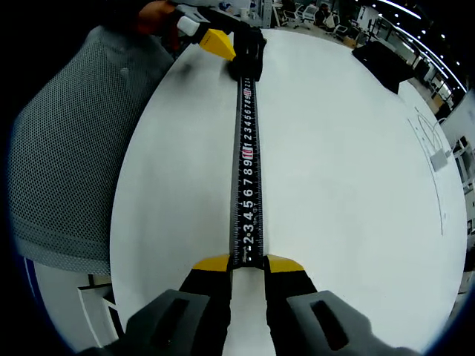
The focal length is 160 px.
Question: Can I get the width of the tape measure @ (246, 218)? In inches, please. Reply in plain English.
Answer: In reality, the tape measure @ (246, 218) is 1.0 in wide.

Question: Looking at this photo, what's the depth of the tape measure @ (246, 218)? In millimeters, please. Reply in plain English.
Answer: From the lens, the tape measure @ (246, 218) is about 128 mm away.

